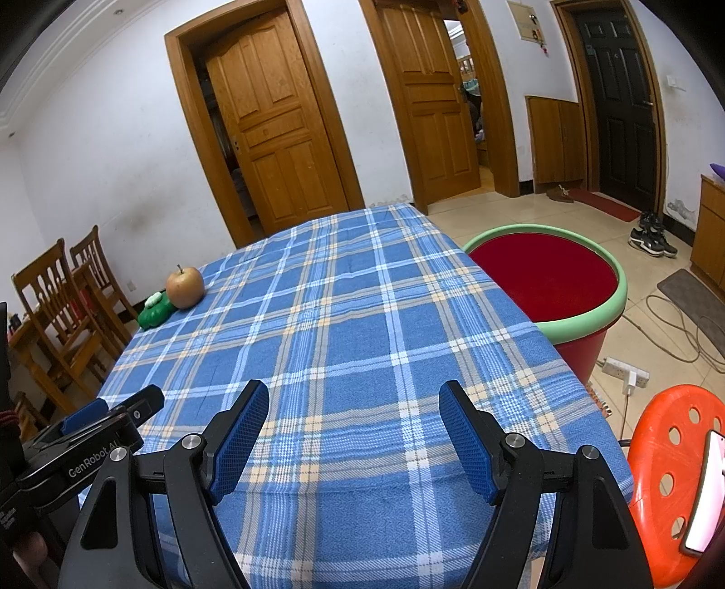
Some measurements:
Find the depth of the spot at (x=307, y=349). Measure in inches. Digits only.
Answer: 9.7
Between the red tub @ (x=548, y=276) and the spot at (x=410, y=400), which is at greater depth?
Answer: red tub @ (x=548, y=276)
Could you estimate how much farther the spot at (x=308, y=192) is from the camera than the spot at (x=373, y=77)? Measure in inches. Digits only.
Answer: 24.7
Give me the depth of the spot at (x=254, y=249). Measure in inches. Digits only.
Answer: 20.9
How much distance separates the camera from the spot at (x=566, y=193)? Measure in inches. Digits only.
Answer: 70.2
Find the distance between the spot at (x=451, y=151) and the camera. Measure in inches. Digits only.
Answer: 84.0
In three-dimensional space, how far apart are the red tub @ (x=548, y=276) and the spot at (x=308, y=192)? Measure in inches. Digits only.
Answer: 78.4
